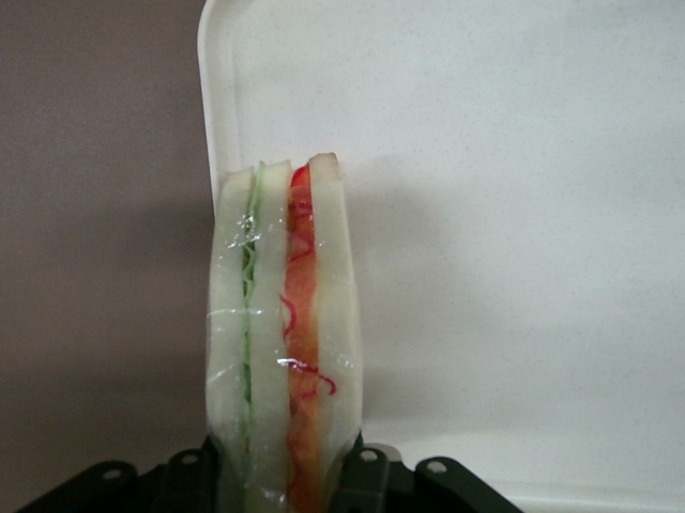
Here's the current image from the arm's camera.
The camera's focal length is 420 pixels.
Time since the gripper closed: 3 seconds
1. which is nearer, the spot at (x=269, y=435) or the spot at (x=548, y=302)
spot at (x=269, y=435)
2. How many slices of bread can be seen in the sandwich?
Three slices
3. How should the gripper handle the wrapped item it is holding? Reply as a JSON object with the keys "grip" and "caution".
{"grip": "light and even pressure on both sides", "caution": "avoid squeezing hard, since it is soft and could be crushed"}
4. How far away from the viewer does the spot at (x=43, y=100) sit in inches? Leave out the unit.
7.7
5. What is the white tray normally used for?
It is normally used for holding or carrying items such as food.
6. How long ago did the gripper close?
The gripper closed 3 seconds ago.
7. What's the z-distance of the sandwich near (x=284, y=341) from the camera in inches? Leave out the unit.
4.6
